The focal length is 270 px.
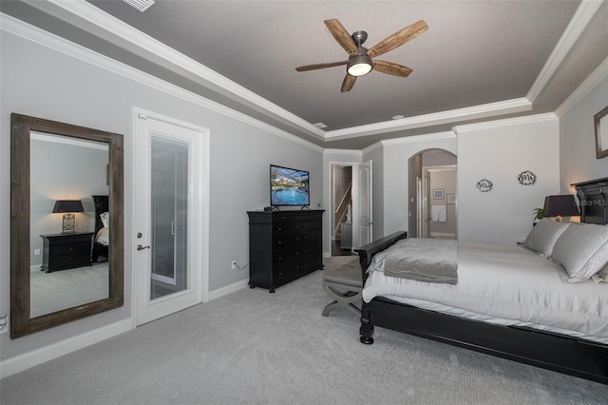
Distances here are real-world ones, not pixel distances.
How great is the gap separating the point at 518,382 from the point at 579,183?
274cm

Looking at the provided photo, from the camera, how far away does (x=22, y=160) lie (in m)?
1.99

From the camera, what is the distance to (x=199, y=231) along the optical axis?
3436mm

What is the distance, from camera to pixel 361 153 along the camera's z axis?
659 cm

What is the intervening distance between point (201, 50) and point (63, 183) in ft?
5.59

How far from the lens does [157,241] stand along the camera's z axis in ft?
9.87

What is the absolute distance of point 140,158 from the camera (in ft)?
9.14

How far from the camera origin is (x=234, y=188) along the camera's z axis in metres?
3.91

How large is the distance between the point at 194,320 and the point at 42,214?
5.43 ft

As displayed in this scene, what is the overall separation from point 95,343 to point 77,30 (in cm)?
259

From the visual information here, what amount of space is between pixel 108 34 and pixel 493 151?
5.22 metres

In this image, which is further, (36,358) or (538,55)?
(538,55)

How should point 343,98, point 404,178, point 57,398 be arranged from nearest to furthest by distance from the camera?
point 57,398 → point 343,98 → point 404,178

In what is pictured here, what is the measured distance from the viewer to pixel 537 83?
322 centimetres

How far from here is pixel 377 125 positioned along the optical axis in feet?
16.1

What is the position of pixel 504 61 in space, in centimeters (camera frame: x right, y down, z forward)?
(208, -146, 280)

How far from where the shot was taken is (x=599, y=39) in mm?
2227

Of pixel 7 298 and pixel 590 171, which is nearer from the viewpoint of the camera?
pixel 7 298

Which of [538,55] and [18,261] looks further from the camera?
[538,55]

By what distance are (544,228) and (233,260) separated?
11.9 feet

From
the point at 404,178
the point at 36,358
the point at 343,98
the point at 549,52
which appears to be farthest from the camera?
the point at 404,178

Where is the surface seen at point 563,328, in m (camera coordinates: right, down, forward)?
(1.69, 0.82, 1.76)

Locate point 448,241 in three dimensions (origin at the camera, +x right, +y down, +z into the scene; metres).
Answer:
(1.71, 0.47, 3.19)
